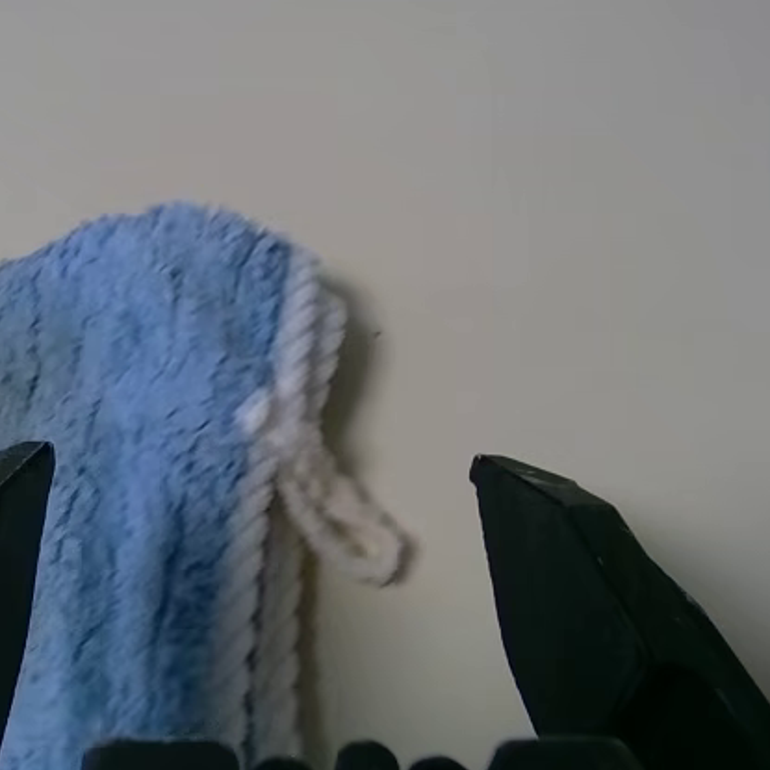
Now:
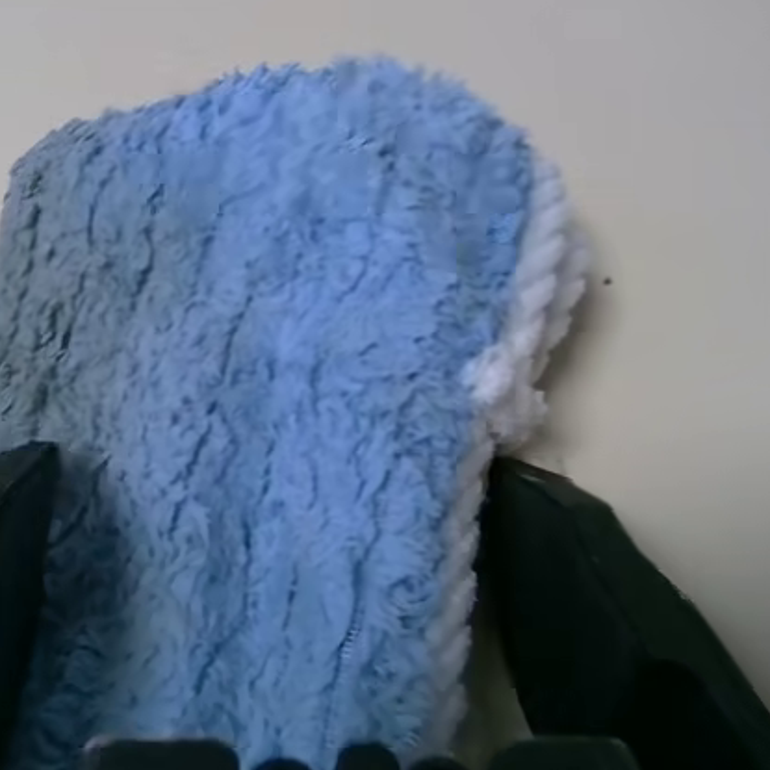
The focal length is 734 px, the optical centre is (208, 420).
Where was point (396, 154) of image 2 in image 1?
[183, 274]
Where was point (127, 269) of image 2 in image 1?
[21, 380]
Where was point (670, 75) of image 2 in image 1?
[419, 172]
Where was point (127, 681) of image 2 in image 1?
[26, 669]
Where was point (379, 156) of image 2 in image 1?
[172, 277]
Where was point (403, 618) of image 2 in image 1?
[196, 587]
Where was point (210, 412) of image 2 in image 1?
[80, 474]
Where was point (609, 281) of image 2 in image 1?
[379, 333]
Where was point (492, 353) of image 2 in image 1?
[254, 399]
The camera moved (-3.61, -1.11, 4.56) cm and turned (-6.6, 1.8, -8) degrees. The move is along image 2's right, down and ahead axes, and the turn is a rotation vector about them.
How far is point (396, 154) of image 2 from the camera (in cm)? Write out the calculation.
Match in image 1: (183, 274)
Lens distortion: small
With the camera's turn undone = (183, 274) rotated by (6.6, -1.8, 8) degrees = (186, 180)
Disparity in x = 186 − 396 = -210 px
Pixels from centre = 186 − 208 = -22 px
Depth = (focal length × move right − pixels from centre × move ahead) ÷ disparity = (734 × (-3.61) − (-22) × 4.56) ÷ (-210) = (-2649.74 − (-100.32)) ÷ (-210) = -2549.42 ÷ (-210) = 12.1 cm
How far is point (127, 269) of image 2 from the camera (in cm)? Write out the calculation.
Match in image 1: (21, 380)
Lens distortion: small
With the camera's turn undone = (21, 380) rotated by (6.6, -1.8, 8) degrees = (7, 266)
Disparity in x = 7 − 127 = -120 px
Pixels from centre = 7 − 208 = -201 px
Depth = (focal length × move right − pixels from centre × move ahead) ÷ disparity = (734 × (-3.61) − (-201) × 4.56) ÷ (-120) = (-2649.74 − (-916.56)) ÷ (-120) = -1733.18 ÷ (-120) = 14.4 cm
